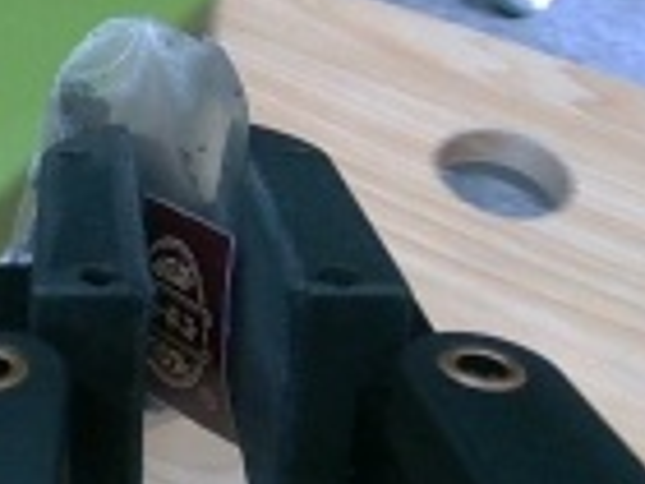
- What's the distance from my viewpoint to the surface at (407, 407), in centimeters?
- 7.3 centimeters, roughly.
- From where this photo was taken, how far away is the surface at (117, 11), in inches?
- Estimated at 9.2 inches.
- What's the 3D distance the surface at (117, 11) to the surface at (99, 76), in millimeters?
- Roughly 145 millimeters in a straight line.
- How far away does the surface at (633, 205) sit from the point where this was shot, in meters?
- 0.402 meters.
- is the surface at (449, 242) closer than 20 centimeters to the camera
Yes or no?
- No.
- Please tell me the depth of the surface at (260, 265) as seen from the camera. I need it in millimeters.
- The depth is 87 millimeters.
